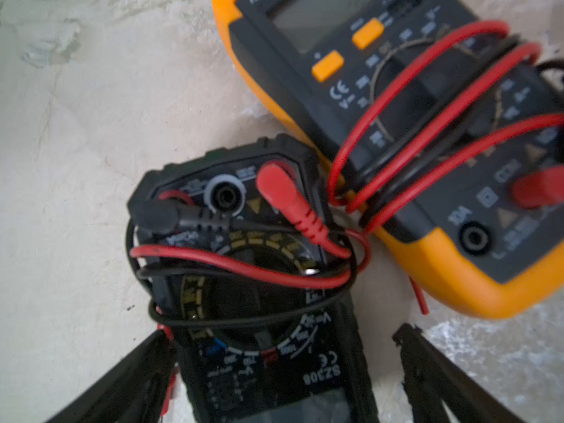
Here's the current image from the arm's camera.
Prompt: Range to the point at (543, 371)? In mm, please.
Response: 102 mm.

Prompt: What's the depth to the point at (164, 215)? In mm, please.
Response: 72 mm.

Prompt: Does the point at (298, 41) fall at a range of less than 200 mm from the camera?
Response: Yes.

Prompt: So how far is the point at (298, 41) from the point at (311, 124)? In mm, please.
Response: 27 mm.

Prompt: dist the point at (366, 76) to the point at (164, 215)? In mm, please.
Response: 73 mm.

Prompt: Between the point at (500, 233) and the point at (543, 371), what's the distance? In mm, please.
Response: 87 mm.

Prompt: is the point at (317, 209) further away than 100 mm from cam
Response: No.

